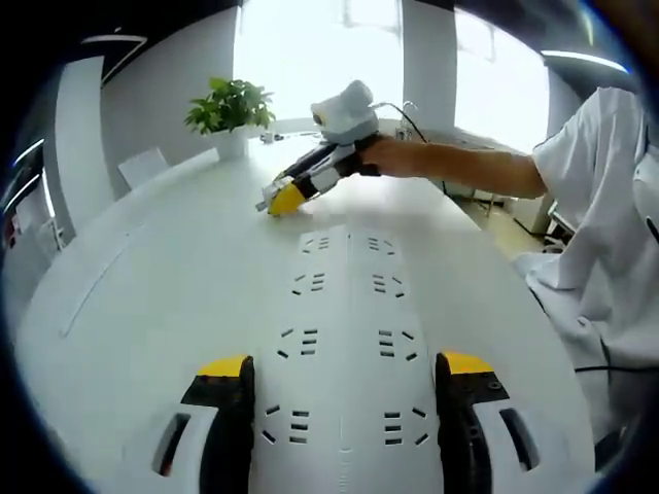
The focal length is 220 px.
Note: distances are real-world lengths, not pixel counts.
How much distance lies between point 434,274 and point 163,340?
0.253 m

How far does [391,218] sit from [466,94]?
2539 millimetres

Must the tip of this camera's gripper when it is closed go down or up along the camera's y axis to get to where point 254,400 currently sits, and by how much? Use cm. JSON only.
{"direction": "down", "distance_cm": 1.7}

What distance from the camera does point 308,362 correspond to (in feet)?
0.311

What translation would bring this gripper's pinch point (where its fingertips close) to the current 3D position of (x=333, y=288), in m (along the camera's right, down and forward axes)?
(-0.001, -0.029, 0.011)

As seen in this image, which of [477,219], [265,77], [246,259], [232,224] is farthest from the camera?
[477,219]

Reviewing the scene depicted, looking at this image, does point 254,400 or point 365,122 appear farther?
point 365,122

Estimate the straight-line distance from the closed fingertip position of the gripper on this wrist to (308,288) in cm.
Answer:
3.5

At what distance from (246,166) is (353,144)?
0.461m

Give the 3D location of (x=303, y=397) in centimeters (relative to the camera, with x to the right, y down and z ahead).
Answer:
(-1.6, 6.3, 8.1)

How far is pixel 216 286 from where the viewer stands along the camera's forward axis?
0.182 m

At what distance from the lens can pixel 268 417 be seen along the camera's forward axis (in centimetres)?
7.3

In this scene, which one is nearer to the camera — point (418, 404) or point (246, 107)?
point (418, 404)

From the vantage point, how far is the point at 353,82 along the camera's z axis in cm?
20.2

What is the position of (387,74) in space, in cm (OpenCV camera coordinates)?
(48.4, -177.9, 156.1)

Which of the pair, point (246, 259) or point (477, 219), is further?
point (477, 219)

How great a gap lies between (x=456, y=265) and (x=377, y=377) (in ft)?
0.532

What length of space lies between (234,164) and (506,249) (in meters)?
2.283

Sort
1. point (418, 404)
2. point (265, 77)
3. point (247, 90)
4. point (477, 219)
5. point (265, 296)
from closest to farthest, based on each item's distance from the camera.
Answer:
point (418, 404) → point (265, 296) → point (247, 90) → point (265, 77) → point (477, 219)

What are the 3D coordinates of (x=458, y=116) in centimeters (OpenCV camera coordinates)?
(133.0, -152.9, 178.1)

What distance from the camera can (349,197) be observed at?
1.124ft

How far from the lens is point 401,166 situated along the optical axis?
0.268m

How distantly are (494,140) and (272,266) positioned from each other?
2848 mm

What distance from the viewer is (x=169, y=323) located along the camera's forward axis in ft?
0.465

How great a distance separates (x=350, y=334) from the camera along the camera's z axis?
0.108 m

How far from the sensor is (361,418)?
2.84 inches

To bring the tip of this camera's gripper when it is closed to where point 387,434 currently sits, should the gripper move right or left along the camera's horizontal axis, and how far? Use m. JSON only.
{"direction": "right", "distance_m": 0.023}
